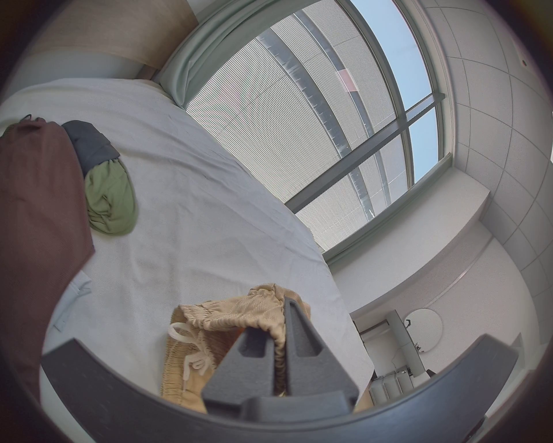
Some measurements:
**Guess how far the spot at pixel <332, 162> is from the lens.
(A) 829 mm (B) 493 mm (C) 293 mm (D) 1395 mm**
D

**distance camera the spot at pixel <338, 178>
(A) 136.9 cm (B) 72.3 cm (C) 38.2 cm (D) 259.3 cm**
A

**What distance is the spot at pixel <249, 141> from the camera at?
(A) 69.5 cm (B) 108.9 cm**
B

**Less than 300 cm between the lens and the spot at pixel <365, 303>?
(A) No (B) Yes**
B

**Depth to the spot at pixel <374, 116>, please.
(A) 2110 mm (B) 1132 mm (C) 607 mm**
B

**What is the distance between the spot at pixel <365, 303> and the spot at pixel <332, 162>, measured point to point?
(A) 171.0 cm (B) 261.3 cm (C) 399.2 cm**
A

